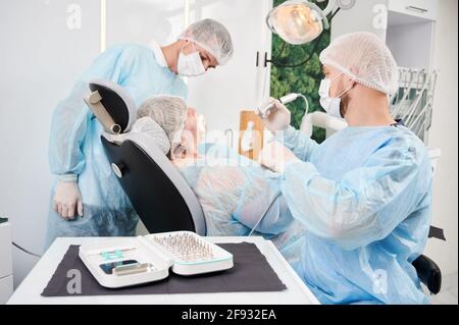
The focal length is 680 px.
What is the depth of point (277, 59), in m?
2.13
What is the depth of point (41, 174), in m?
2.01
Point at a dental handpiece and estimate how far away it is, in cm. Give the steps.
Location: (282, 100)
Endpoints: (260, 112), (300, 94)
Size in pixels = sqrt((300 - 260)^2 + (112 - 94)^2) = 44 px
Actual size: about 13.5 cm
Depth = focal length * actual size / size in pixels = 680 * 13.5 / 44 = 208.6 cm
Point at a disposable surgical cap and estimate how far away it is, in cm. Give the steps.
Location: (363, 60)
Endpoints: (330, 44), (397, 78)
Size in pixels = sqrt((397 - 330)^2 + (78 - 44)^2) = 75 px
Actual size: about 20.6 cm
Depth = focal length * actual size / size in pixels = 680 * 20.6 / 75 = 186.8 cm
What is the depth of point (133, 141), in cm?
188.1
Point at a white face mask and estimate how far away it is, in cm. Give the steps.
Location: (330, 101)
Endpoints: (326, 78), (335, 116)
Size in pixels = sqrt((335 - 326)^2 + (116 - 78)^2) = 39 px
Actual size: about 11.0 cm
Depth = focal length * actual size / size in pixels = 680 * 11.0 / 39 = 191.8 cm
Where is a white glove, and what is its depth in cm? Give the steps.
Location: (276, 157)
Endpoints: (259, 156), (299, 160)
Size in pixels = sqrt((299 - 259)^2 + (160 - 156)^2) = 40 px
Actual size: about 12.3 cm
Depth = focal length * actual size / size in pixels = 680 * 12.3 / 40 = 209.1 cm
